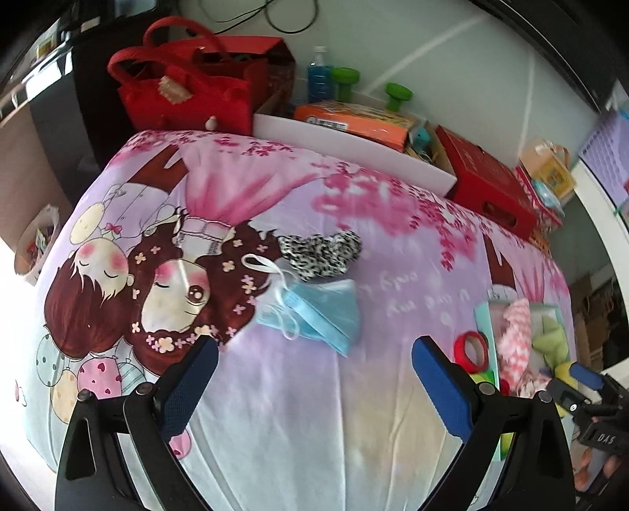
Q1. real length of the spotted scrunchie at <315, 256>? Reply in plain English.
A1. around 0.075 meters

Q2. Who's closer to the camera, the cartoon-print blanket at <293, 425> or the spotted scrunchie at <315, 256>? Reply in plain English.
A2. The closer one is the cartoon-print blanket.

